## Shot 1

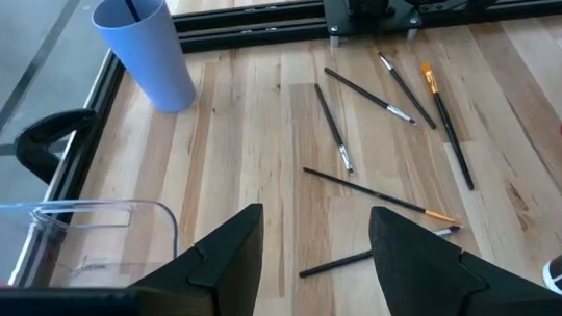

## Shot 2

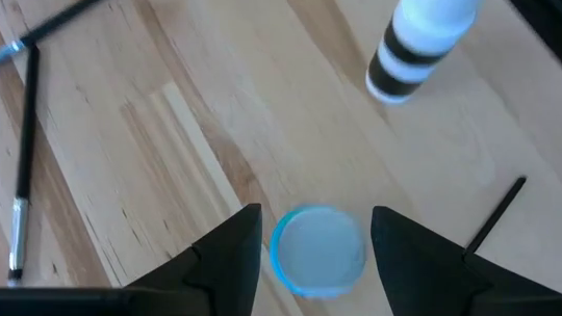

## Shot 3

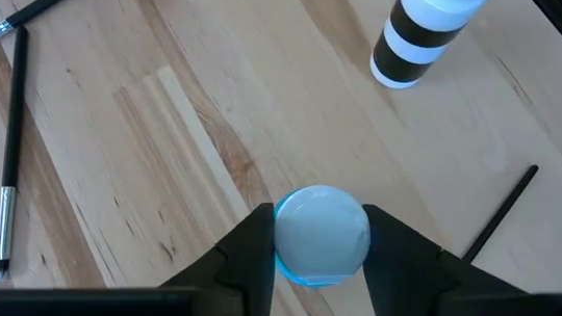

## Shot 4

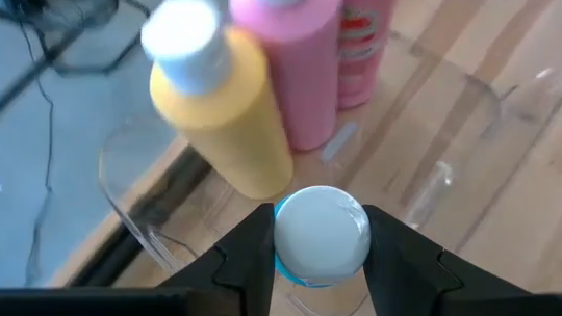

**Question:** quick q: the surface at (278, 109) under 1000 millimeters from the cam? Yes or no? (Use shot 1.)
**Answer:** yes

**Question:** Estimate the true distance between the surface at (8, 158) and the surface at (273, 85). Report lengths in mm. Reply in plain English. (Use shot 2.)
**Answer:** The distance is about 174 millimeters.

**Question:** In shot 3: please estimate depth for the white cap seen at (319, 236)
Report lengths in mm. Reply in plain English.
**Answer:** Around 87 millimeters.

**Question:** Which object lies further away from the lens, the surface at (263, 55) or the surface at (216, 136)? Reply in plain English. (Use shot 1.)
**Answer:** The surface at (263, 55) lies farther out.

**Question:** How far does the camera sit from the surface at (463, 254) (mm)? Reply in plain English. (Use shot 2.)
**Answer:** Looks like 71 millimeters.

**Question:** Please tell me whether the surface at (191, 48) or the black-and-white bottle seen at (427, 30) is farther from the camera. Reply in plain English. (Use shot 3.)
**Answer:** The surface at (191, 48) lies farther out.

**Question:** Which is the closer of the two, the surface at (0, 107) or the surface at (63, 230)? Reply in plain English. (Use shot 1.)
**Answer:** It looks like the surface at (63, 230) is nearer.

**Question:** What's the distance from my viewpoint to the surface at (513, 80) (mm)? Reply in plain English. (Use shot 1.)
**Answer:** Looks like 402 millimeters.

